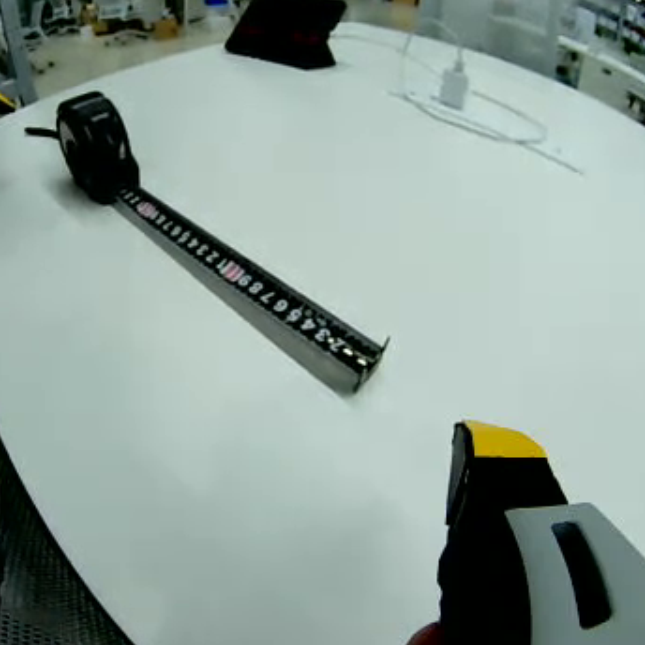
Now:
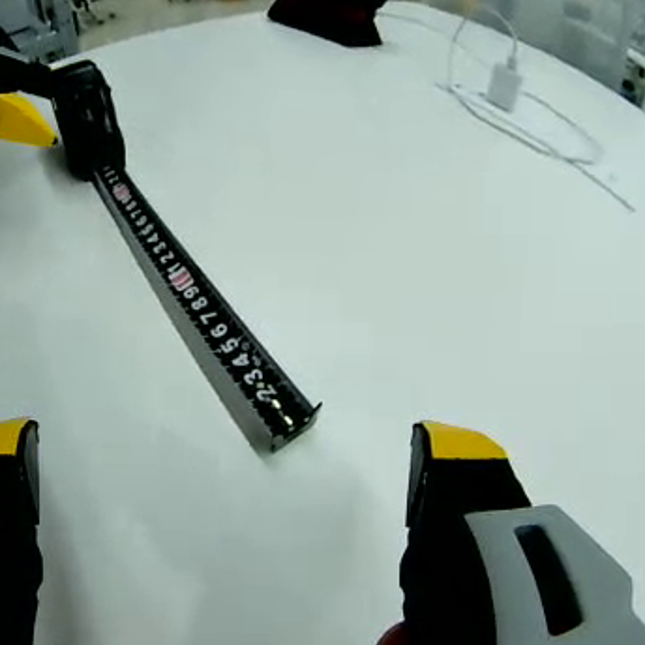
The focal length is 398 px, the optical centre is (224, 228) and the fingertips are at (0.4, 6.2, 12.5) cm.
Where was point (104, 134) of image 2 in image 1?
[118, 160]
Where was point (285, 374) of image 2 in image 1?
[350, 326]
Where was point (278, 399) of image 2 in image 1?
[349, 347]
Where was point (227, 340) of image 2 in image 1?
[290, 311]
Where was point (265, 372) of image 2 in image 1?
[331, 329]
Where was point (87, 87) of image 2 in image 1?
[100, 116]
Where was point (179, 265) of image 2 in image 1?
[226, 261]
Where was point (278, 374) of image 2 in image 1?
[343, 327]
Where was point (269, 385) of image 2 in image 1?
[338, 338]
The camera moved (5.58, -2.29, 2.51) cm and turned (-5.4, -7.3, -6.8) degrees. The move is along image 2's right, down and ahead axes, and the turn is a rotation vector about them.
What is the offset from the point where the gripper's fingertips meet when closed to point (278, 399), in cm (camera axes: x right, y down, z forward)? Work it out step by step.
Same point in image 1: (349, 347)
Lens distortion: large, but it has little effect on this depth
Corrected for the turn = (349, 347) rotated by (5.4, 7.3, 6.8) degrees = (390, 329)
Shift in x = 390 - 278 = 112 px
Pixels from centre = 390 - 224 = 166 px
Depth = (focal length * move right - pixels from centre * move ahead) / shift = (398 * 5.58 - 166 * 2.51) / 112 = (2220.84 - 416.66) / 112 = 1804.18 / 112 = 16.1 cm
Right of the camera ~ 2.3 cm
Down from the camera ~ 7.4 cm
From the fingertips = (right, down, depth) - fingertips = (2.3, 7.4, 16.1) - (0.4, 6.2, 12.5) = (1.9, 1.2, 3.6) cm
Between the fingers? no
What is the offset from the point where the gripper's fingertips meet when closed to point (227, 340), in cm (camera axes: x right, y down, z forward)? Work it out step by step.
Same point in image 1: (290, 311)
Lens distortion: small
Corrected for the turn = (290, 311) rotated by (5.4, 7.3, 6.8) degrees = (334, 285)
Shift in x = 334 - 227 = 107 px
Pixels from centre = 334 - 224 = 110 px
Depth = (focal length * move right - pixels from centre * move ahead) / shift = (398 * 5.58 - 110 * 2.51) / 107 = (2220.84 - 276.1) / 107 = 1944.74 / 107 = 18.2 cm
Right of the camera = (x - centre x) * depth / focal length = (227 - 224) * 18.2 / 398 = 0.1 cm
Down from the camera = (y - centre y) * depth / focal length = (340 - 228) * 18.2 / 398 = 5.1 cm
From the fingertips = (right, down, depth) - fingertips = (0.1, 5.1, 18.2) - (0.4, 6.2, 12.5) = (-0.3, -1.1, 5.7) cm
Between the fingers? no
